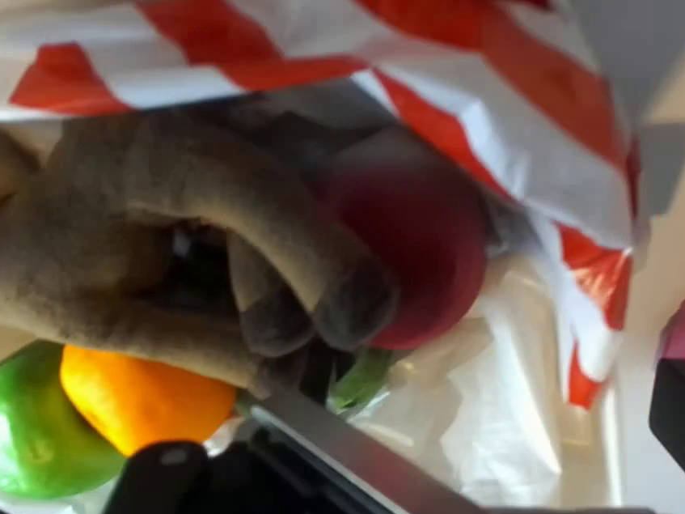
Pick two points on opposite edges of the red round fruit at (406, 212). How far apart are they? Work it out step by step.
Physical size: about 7.3 cm
Edges: (379, 134), (447, 330)
Size in the image = sqrt((447 - 379)^2 + (330 - 134)^2) = 207 px
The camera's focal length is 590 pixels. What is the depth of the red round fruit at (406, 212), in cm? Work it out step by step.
Distance = focal length * physical size / size in the image = 590 * 7.3 / 207 = 20.8 cm
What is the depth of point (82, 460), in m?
0.275
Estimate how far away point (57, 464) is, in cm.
27.1
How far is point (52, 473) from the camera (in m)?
0.272
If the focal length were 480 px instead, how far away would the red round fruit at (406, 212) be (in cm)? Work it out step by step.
Distance = focal length * physical size / size in the image = 480 * 7.3 / 207 = 16.9 cm
